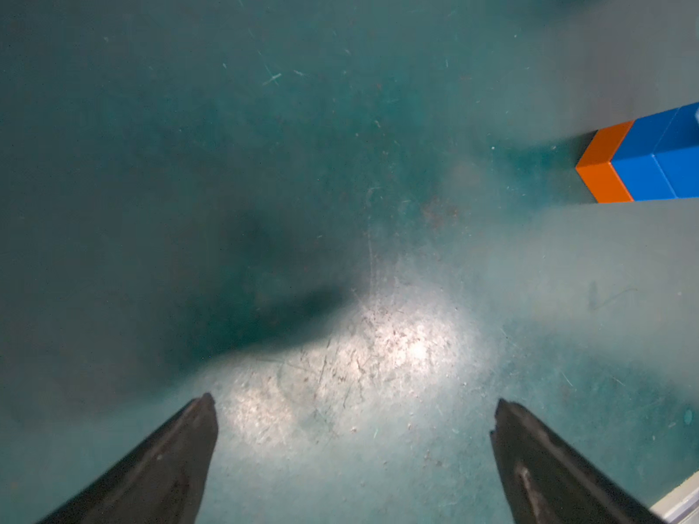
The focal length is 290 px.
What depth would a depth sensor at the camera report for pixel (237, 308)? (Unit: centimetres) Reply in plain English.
The camera is 12.4 cm from pixel (237, 308).
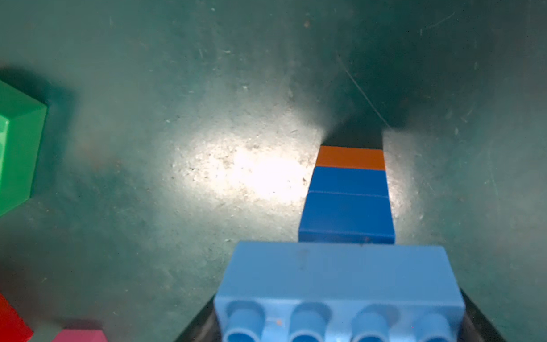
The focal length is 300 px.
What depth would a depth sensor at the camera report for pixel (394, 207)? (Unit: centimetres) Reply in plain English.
The camera is 15.6 cm from pixel (394, 207).
